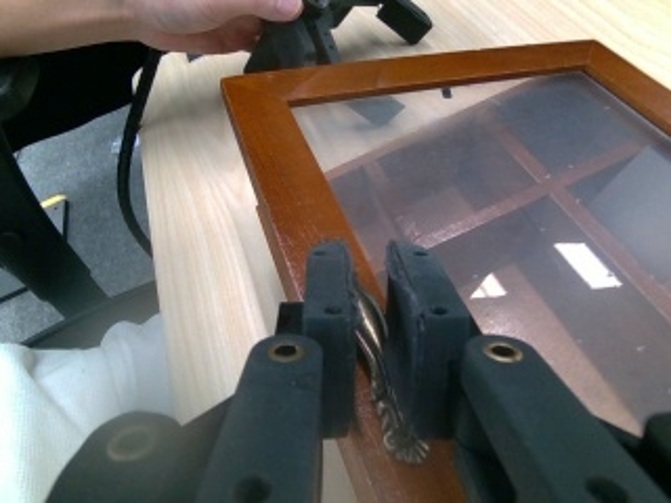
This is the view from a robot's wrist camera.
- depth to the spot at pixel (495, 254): 18 centimetres
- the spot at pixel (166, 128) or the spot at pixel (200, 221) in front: the spot at pixel (200, 221)
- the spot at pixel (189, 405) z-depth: 25 centimetres
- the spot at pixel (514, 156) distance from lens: 22 centimetres
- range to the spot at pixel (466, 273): 17 centimetres
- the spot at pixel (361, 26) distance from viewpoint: 41 centimetres
